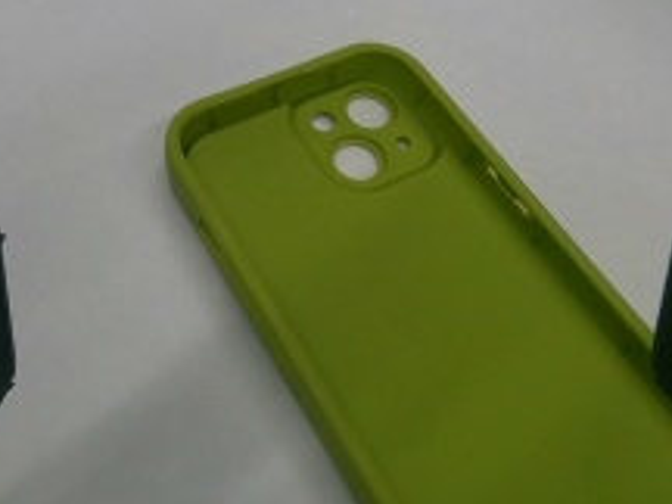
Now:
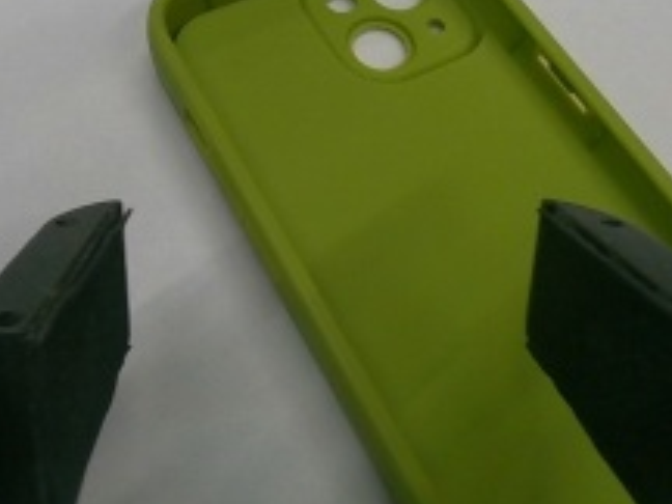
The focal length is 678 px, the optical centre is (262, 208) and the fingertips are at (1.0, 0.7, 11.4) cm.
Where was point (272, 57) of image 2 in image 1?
[268, 170]
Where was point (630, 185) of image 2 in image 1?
[566, 275]
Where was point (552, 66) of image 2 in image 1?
[499, 177]
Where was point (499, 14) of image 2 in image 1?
[453, 131]
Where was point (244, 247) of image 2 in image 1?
[249, 332]
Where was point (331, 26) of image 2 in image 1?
[316, 142]
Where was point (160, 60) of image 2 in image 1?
[175, 176]
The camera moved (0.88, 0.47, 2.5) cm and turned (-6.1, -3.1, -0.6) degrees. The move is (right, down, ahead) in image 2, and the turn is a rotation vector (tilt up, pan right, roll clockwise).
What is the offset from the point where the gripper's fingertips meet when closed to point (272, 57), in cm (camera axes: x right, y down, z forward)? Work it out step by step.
In image 1: (268, 170)
Lens distortion: small
Without the rotation = (268, 170) rotated by (6.1, 3.1, 0.6) degrees = (306, 97)
Shift in y = 97 - 57 = 40 px
Pixels from centre = 97 - 208 = -111 px
Depth = (focal length * move down - pixels from centre * move ahead) / shift = (678 * 0.47 - (-111) * 2.5) / 40 = (318.66 - (-277.5)) / 40 = 596.16 / 40 = 14.9 cm
Right of the camera = (x - centre x) * depth / focal length = (272 - 262) * 14.9 / 678 = 0.2 cm
Down from the camera = (y - centre y) * depth / focal length = (57 - 208) * 14.9 / 678 = -3.3 cm
From the fingertips = (right, down, depth) - fingertips = (0.2, -3.3, 14.9) - (1.0, 0.7, 11.4) = (-0.8, -4.0, 3.5) cm
Is that point where the fingertips would close? no
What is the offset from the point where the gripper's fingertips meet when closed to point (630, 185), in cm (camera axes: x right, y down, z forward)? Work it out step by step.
In image 1: (566, 275)
Lens distortion: small
Without the rotation = (566, 275) rotated by (6.1, 3.1, 0.6) degrees = (609, 207)
Shift in y = 207 - 185 = 22 px
Pixels from centre = 207 - 208 = -1 px
Depth = (focal length * move down - pixels from centre * move ahead) / shift = (678 * 0.47 - (-1) * 2.5) / 22 = (318.66 - (-2.5)) / 22 = 321.16 / 22 = 14.6 cm
Right of the camera = (x - centre x) * depth / focal length = (630 - 262) * 14.6 / 678 = 7.9 cm
Down from the camera = (y - centre y) * depth / focal length = (185 - 208) * 14.6 / 678 = -0.5 cm
From the fingertips = (right, down, depth) - fingertips = (7.9, -0.5, 14.6) - (1.0, 0.7, 11.4) = (6.9, -1.2, 3.2) cm
Is that point where the fingertips would close? no
